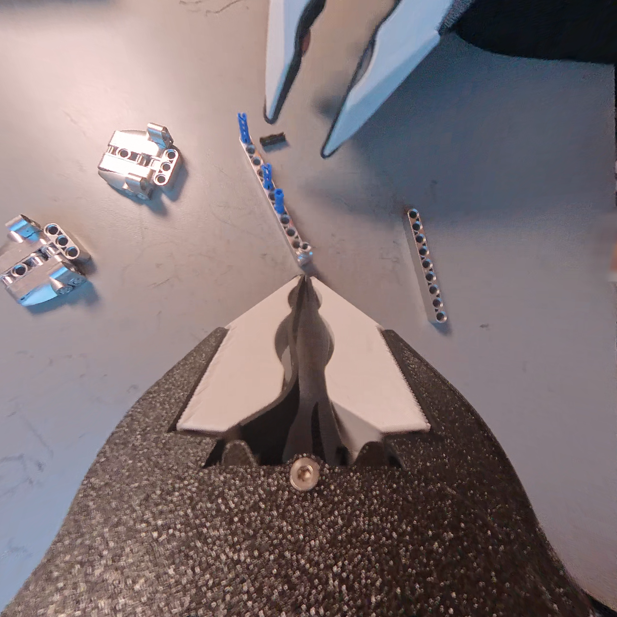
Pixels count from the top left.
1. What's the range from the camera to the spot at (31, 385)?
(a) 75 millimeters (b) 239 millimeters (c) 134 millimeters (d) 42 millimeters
c
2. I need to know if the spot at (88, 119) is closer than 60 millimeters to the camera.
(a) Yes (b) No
b
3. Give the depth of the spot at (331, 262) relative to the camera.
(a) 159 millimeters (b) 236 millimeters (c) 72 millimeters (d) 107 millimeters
a
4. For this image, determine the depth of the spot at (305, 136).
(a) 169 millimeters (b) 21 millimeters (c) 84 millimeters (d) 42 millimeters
a
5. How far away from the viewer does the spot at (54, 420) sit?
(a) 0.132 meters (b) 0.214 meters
a
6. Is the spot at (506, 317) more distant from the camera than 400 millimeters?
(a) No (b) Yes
a
